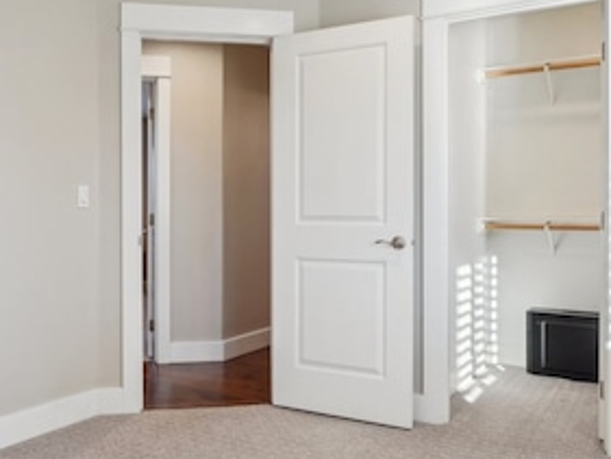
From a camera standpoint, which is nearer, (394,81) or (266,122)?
(394,81)

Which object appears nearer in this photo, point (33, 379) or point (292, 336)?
point (33, 379)

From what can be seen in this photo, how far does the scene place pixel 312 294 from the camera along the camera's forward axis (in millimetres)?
3767

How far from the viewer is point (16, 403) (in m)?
3.09

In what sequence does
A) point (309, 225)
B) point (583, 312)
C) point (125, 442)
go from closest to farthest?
point (125, 442)
point (309, 225)
point (583, 312)

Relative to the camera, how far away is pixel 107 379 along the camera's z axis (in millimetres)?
3612

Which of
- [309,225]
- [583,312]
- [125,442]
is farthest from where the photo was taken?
[583,312]

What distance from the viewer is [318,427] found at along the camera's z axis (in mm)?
3513

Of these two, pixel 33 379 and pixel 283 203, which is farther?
pixel 283 203

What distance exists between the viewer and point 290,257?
12.5 feet

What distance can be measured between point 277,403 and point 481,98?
8.72ft

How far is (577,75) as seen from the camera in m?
4.81

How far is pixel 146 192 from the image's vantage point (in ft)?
16.1

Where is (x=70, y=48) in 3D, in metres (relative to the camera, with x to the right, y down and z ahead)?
(-1.25, -0.96, 3.38)

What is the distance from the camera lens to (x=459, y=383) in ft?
14.3

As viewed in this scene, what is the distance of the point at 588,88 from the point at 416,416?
2575mm

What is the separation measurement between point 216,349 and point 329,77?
230 centimetres

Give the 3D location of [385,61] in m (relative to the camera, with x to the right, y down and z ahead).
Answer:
(0.39, -0.87, 3.54)

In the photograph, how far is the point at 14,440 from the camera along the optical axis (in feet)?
9.98

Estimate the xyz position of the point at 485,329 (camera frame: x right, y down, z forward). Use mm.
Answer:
(1240, 706, 4982)

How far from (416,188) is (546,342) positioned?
178cm

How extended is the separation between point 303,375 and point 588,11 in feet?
10.1

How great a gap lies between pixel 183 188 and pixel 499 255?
2.34 meters
